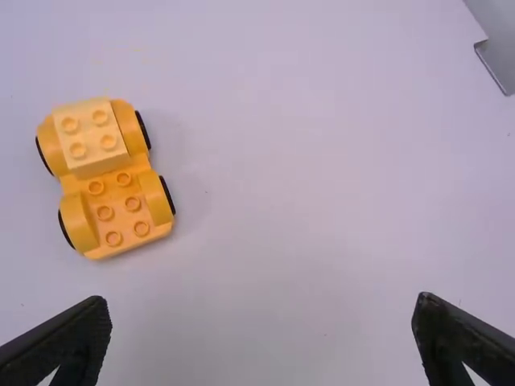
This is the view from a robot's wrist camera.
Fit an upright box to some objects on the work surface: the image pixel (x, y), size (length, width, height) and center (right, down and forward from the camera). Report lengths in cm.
yellow toy car: [113, 202], [8.5, 5.7, 4.3], [-8.7, -0.8, 18.7] cm

